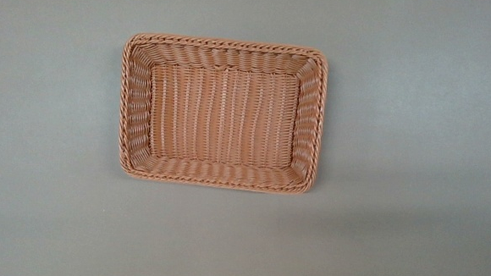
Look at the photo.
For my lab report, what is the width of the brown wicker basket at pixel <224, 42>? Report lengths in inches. ~9.7 in
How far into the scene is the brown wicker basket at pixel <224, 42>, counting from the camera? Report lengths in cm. ~54.1 cm
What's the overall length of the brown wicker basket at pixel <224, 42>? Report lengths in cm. ~34.6 cm
